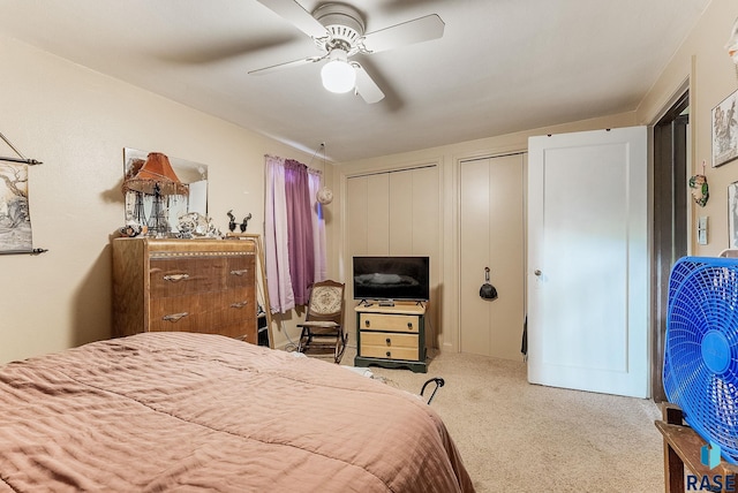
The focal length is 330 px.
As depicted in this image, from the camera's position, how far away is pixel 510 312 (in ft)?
11.9

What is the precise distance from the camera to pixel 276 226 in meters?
3.66

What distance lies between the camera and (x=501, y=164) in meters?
3.68

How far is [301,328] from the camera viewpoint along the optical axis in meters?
4.15

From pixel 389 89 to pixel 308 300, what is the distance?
265 cm

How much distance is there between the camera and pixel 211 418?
0.92 m

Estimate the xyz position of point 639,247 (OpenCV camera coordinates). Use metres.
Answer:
(2.14, 0.00, 2.61)

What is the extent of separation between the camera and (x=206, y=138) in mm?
3008

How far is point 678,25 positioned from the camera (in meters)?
1.78

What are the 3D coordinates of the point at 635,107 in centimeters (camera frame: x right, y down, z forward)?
(235, -122, 289)

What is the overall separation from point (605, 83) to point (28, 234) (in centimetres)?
400

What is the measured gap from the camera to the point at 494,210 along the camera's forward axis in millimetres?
3730

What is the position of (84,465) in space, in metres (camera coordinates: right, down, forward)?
(-0.62, 0.48, 0.72)

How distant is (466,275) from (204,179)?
9.71ft

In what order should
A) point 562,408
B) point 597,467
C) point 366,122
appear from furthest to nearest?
point 366,122 → point 562,408 → point 597,467

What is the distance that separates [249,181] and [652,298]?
3.73 meters

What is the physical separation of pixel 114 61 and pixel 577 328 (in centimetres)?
396

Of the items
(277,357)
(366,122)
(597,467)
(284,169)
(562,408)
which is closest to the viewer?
(277,357)

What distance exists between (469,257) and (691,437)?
9.92 feet

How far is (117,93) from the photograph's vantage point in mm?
2369

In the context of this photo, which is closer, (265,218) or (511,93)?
(511,93)

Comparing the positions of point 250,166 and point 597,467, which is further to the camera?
point 250,166

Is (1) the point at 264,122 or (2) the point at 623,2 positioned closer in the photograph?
(2) the point at 623,2
